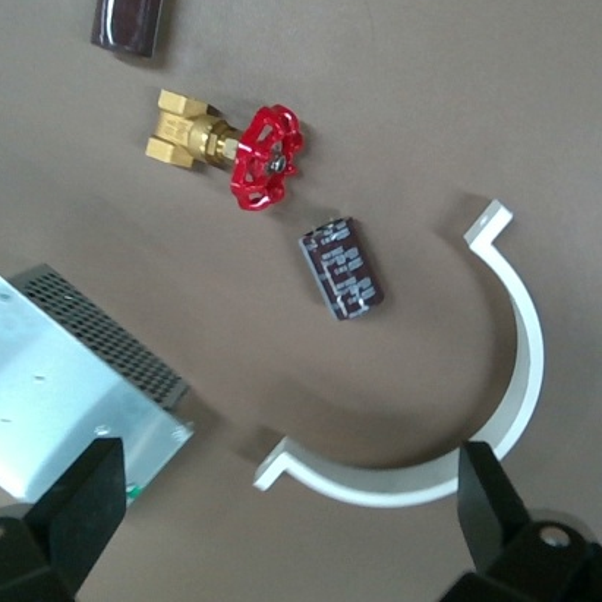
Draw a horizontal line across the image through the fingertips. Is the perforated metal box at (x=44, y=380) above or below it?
The perforated metal box at (x=44, y=380) appears above the fingertips in the image.
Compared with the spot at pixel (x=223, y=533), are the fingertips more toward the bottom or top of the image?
The fingertips are nearer the top of the image than the spot at pixel (x=223, y=533).
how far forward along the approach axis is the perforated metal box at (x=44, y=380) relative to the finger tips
12.7 centimeters forward.
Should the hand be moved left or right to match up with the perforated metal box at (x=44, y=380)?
Should be left.
